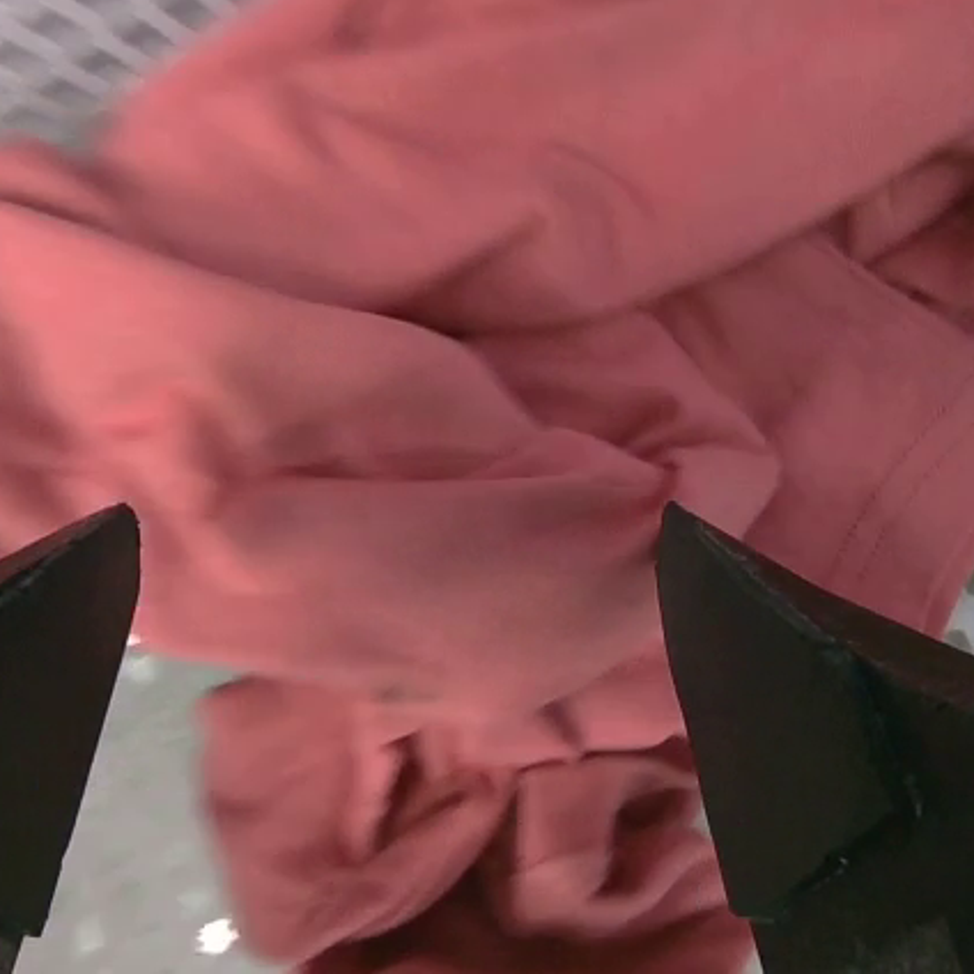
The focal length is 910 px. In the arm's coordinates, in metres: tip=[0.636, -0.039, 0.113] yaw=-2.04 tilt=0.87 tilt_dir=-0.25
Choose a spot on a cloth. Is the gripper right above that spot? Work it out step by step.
Cloth: pixel (619, 194)
Going straight down, the gripper lands at: (415, 517)
Error right in the picture ≈ 0.034 m
Error up in the picture ≈ 0.062 m
Picture right, in the arm's axes = (cos(yaw), sin(yaw)) = (cos(-2.04), sin(-2.04)) = (-0.452, -0.892)
Picture up, in the arm's axes = (-sin(yaw), cos(yaw)) = (0.892, -0.452)
Move = error right × picture right + error up × picture up = 0.034 × (-0.452, -0.892) + 0.062 × (0.892, -0.452) = (0.040, -0.058) m
Target = tip + move = (0.636, -0.039) + (0.040, -0.058) = (0.676, -0.097) m
Distance to move = √(0.040² + (-0.058)²) = 0.070 m
Lined up (within 0.02 m)? 0.070 ≥ 0.02, so no
